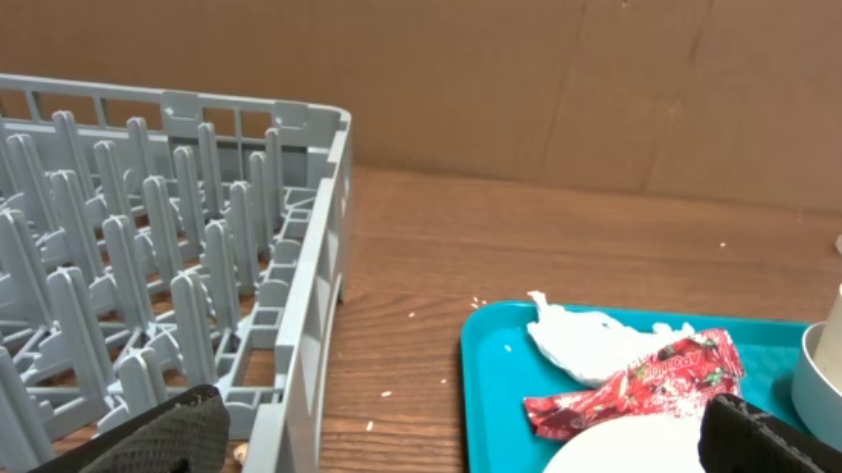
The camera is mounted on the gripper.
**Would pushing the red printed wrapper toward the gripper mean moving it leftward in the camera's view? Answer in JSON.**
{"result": "yes"}

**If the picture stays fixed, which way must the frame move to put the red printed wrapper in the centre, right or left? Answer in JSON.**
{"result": "right"}

